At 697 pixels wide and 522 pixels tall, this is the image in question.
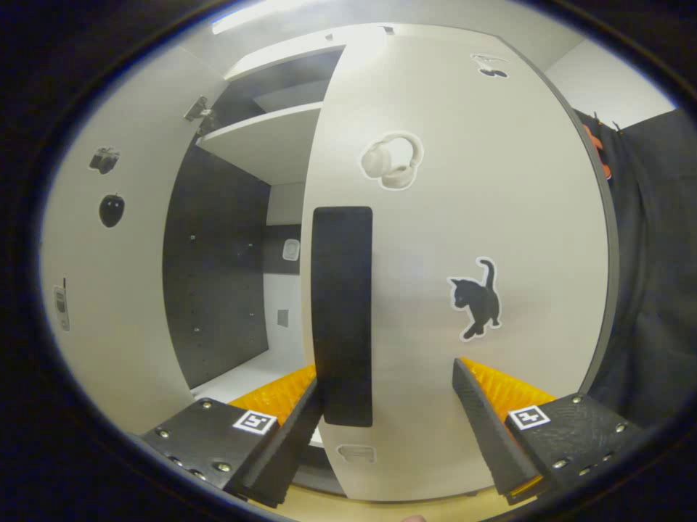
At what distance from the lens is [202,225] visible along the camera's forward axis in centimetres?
32.0

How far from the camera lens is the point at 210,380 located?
0.30 metres

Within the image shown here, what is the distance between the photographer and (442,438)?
0.406 feet

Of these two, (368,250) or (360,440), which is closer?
(368,250)

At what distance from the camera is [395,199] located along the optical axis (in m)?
0.14

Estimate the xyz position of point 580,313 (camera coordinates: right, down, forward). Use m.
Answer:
(0.174, 0.046, 0.105)

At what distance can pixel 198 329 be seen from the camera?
0.976ft

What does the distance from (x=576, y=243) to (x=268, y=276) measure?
0.52 m

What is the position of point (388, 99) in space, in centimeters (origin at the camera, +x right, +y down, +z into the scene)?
(2.5, -15.0, 14.4)

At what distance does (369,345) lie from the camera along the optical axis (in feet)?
0.37

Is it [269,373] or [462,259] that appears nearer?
[462,259]

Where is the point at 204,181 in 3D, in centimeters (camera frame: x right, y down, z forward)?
(-24.7, -14.7, 30.9)

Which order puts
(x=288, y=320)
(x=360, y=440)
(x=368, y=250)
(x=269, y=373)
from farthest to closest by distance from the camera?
(x=288, y=320)
(x=269, y=373)
(x=360, y=440)
(x=368, y=250)

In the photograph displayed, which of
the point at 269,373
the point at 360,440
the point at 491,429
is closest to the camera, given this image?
the point at 491,429

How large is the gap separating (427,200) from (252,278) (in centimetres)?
41.3

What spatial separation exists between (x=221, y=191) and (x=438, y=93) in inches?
14.76

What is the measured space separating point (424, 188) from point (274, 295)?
429mm

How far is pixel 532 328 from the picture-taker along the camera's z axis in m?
0.12

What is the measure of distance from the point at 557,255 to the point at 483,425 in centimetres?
13.6

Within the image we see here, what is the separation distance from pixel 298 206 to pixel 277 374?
39.2cm

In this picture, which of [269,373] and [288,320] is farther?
[288,320]

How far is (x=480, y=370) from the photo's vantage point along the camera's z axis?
0.11m

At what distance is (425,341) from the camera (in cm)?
13.2
